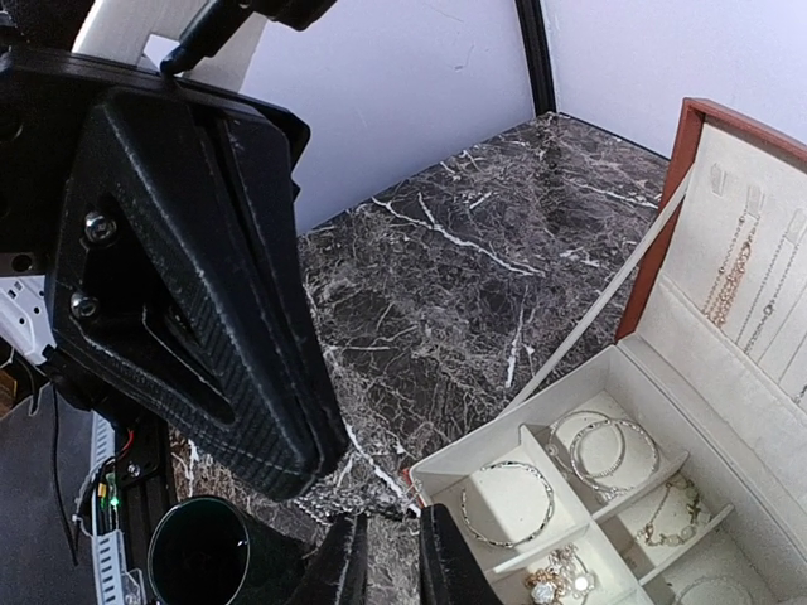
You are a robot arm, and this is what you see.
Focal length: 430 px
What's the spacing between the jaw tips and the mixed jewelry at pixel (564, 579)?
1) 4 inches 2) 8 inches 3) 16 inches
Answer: 2) 8 inches
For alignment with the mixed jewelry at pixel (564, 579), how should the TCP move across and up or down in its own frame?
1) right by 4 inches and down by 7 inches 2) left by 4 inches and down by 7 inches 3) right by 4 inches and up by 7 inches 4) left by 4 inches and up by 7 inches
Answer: 1) right by 4 inches and down by 7 inches
